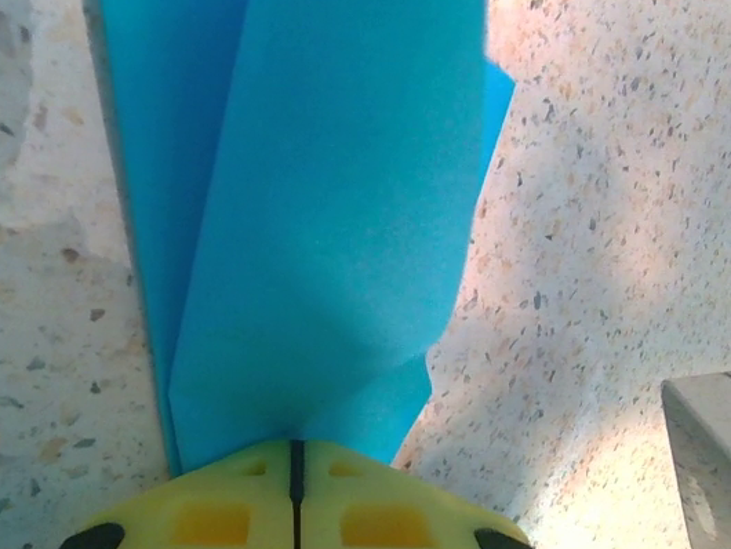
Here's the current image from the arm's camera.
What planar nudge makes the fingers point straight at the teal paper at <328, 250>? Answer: 0.2in to the right / 1.6in up.
